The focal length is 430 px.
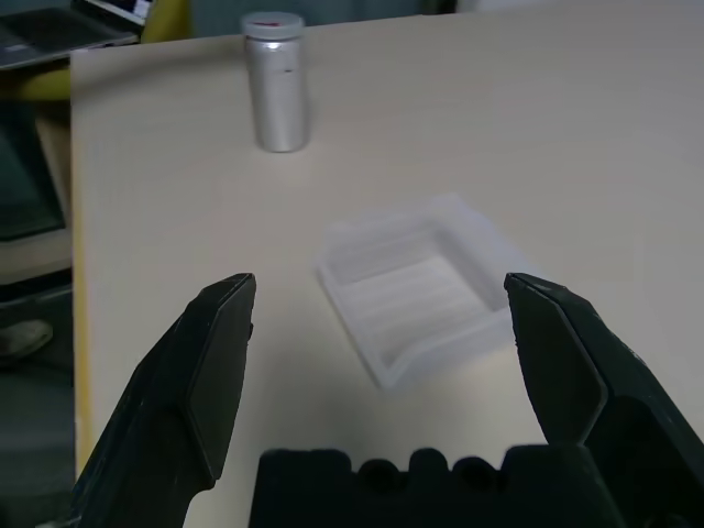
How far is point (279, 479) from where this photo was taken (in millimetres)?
60

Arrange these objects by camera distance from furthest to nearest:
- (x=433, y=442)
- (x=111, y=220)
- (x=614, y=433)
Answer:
1. (x=111, y=220)
2. (x=433, y=442)
3. (x=614, y=433)

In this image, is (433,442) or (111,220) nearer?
(433,442)

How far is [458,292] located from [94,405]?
19.9 cm

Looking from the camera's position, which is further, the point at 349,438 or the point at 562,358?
the point at 349,438

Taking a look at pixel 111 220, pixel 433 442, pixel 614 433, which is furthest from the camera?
pixel 111 220

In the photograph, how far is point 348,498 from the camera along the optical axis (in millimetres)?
57

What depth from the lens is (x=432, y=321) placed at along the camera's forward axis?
24.3 cm

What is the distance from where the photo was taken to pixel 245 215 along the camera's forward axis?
310 mm

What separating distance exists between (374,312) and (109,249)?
0.578ft

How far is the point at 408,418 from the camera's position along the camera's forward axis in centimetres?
20.6

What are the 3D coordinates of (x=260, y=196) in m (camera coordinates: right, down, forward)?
(-0.064, -0.050, 0.327)

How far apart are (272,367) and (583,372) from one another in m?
0.168

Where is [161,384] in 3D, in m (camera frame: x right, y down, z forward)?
(-0.031, 0.021, 0.073)

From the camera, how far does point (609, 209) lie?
0.315 metres

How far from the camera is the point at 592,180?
343mm

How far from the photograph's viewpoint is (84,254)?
276mm

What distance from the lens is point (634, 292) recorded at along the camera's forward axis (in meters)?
0.259

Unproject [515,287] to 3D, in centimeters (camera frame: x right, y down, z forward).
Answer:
(4.7, 0.7, 11.9)

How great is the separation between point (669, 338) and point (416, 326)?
0.139 metres

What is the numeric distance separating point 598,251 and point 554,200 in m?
0.057

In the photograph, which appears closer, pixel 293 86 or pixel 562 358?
pixel 562 358

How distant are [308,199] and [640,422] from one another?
27.5 centimetres
